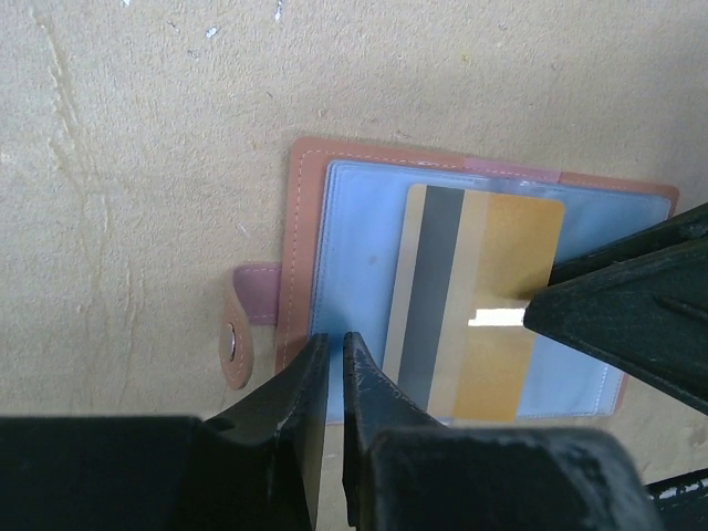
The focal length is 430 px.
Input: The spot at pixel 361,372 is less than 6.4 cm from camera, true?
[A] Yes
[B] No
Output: B
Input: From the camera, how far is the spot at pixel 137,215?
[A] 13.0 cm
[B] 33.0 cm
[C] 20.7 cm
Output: A
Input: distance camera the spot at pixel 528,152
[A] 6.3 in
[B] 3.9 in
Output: A
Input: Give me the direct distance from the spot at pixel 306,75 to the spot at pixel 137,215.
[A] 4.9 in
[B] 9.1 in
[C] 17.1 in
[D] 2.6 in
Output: D
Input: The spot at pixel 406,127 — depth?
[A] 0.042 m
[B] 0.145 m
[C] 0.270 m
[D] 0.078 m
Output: B
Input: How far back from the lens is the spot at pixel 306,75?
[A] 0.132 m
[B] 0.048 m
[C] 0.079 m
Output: A
